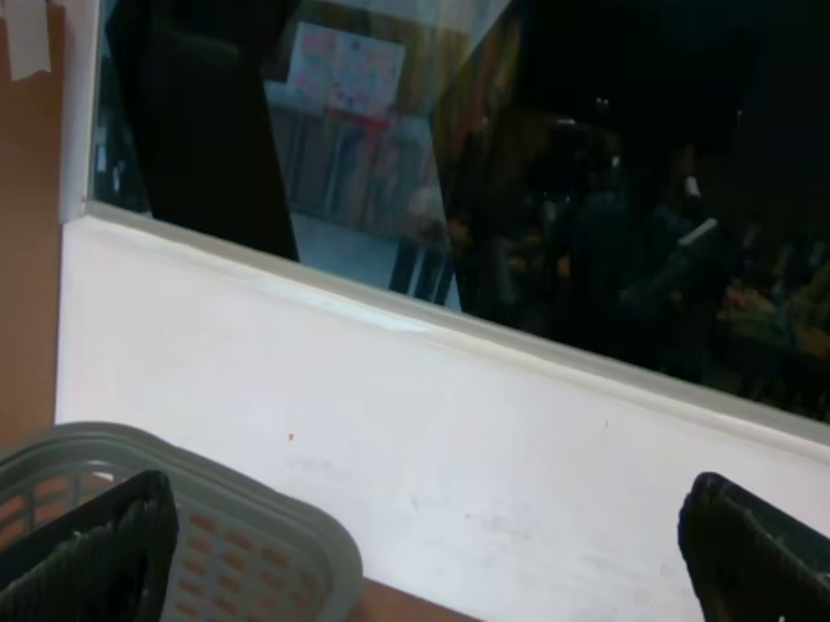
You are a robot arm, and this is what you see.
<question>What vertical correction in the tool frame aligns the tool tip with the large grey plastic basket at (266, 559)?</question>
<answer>down 32.6 cm</answer>
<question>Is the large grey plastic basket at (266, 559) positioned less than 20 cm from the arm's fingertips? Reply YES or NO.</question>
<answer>NO</answer>
